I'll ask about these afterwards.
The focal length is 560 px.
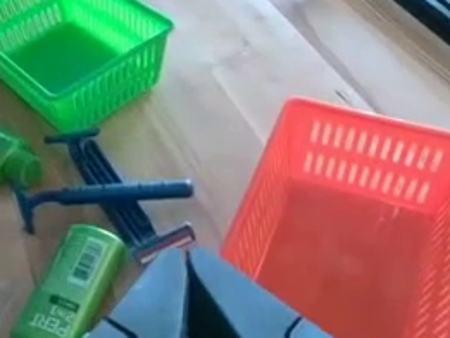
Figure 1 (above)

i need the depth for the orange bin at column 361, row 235 0.354m
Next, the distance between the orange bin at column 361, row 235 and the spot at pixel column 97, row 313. 0.165m
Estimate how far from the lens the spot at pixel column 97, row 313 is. 0.312m
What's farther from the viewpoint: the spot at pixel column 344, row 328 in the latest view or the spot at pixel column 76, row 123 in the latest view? the spot at pixel column 76, row 123 in the latest view
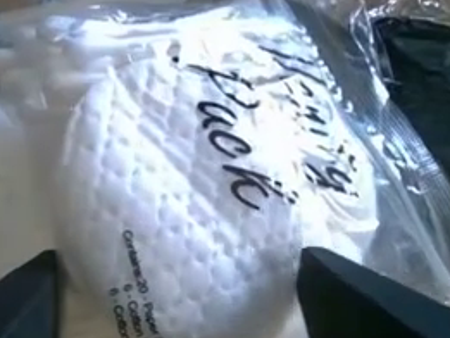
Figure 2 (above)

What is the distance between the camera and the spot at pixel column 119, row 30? 0.113m
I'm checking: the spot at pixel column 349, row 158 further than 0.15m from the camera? no
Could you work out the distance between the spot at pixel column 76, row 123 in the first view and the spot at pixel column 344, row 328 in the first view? 0.220m
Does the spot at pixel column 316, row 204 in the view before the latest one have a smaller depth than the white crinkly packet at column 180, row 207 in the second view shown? no
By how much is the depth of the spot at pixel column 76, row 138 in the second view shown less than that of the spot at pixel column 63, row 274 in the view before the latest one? 0.205m
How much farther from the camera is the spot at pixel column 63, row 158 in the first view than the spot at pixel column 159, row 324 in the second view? 0.298m
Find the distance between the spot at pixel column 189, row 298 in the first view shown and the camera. 0.086m
